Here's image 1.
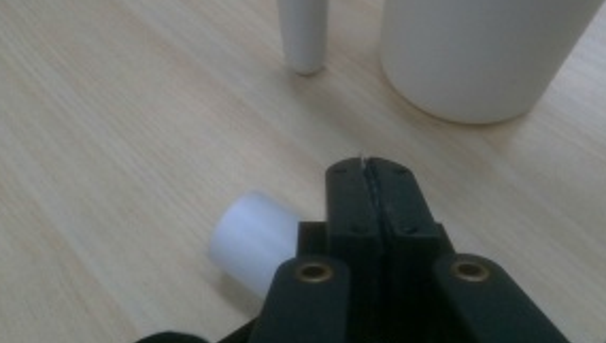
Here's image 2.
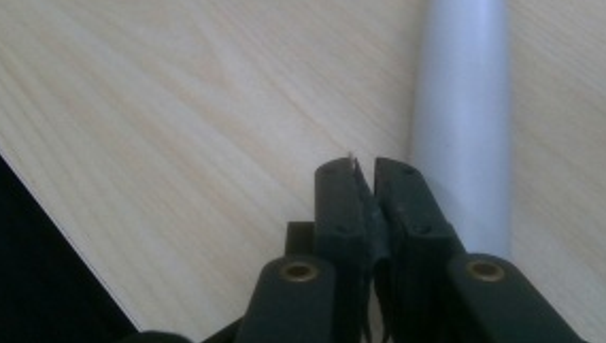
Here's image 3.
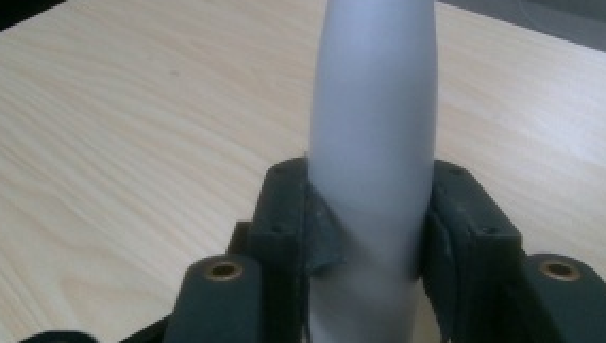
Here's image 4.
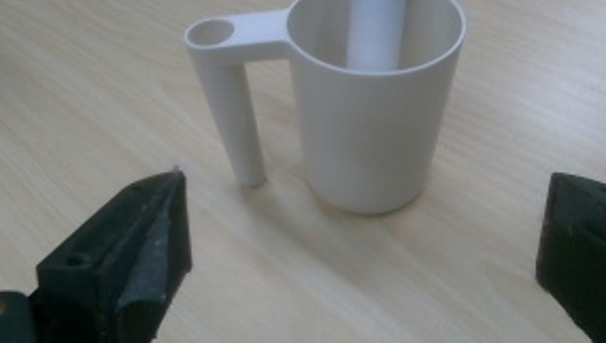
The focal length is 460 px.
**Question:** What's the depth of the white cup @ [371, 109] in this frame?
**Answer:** 7.1in.

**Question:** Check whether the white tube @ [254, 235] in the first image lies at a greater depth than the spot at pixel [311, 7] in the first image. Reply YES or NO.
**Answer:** NO.

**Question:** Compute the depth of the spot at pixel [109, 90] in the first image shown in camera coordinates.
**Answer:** 7.5in.

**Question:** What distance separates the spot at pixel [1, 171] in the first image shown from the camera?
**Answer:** 6.8in.

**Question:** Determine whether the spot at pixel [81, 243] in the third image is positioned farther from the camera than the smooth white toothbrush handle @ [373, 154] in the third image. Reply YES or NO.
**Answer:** YES.

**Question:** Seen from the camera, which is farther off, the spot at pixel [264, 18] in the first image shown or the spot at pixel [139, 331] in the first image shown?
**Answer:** The spot at pixel [264, 18] in the first image shown.

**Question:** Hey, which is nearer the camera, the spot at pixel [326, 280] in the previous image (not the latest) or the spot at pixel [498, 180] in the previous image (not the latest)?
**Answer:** The spot at pixel [326, 280] in the previous image (not the latest).

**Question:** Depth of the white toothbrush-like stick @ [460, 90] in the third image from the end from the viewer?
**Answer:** 4.9in.

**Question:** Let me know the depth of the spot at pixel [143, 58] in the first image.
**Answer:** 7.9in.

